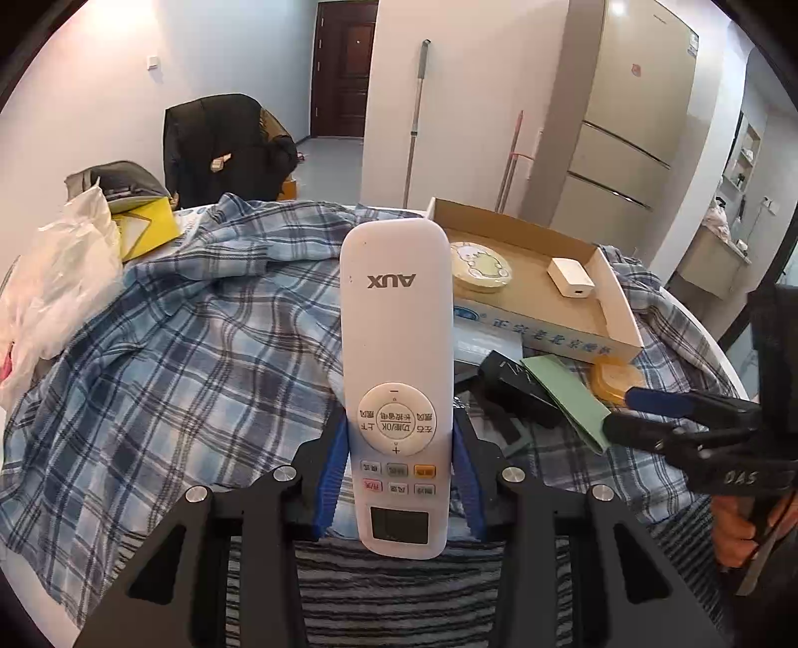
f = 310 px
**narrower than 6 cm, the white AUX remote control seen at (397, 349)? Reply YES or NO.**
YES

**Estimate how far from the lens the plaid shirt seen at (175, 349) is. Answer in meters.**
Roughly 0.215 m.

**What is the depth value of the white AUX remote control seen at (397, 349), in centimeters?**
The depth is 10.4 cm.

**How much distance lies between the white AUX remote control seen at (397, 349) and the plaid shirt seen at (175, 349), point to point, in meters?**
Looks like 0.223 m.

